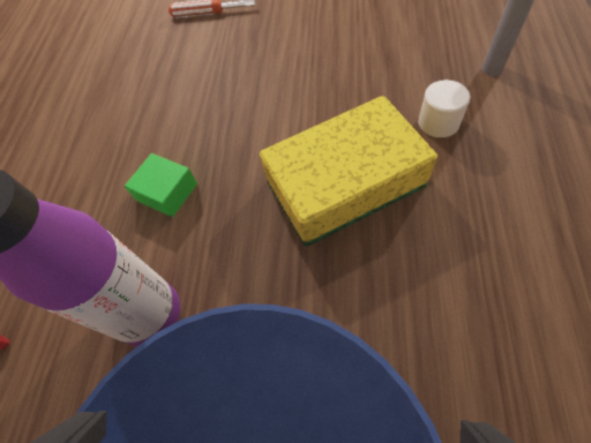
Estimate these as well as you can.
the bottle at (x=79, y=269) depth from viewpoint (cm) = 16
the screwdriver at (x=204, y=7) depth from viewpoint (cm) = 41
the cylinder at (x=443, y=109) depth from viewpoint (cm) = 28
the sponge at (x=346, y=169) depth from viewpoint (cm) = 26
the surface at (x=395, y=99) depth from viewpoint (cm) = 33
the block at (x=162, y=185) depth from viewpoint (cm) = 28
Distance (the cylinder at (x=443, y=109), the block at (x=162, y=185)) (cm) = 21
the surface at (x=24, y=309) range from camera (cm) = 27
